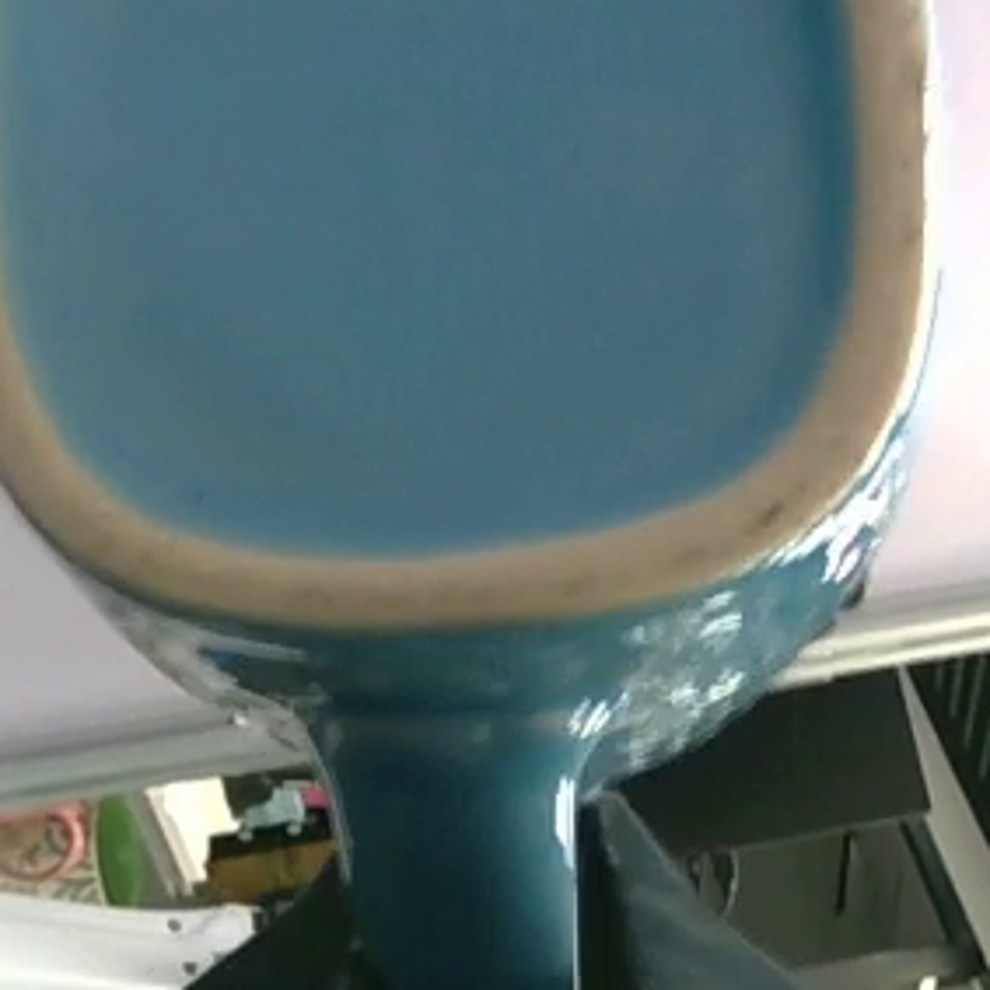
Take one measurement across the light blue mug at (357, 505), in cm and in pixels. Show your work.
Physical size ≈ 5.5 cm
Endpoints: (19, 505), (890, 505)
Size in the image = 890 - 19 = 871 px
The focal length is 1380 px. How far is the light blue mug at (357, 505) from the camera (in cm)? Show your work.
Depth = focal length · physical size / size in the image = 1380 · 5.5 / 871 = 8.7 cm
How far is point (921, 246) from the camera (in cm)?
8.3
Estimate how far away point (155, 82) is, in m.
0.086
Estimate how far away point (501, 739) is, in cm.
9.3
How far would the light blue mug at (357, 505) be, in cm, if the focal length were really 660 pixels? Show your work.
Depth = focal length · physical size / size in the image = 660 · 5.5 / 871 = 4.2 cm
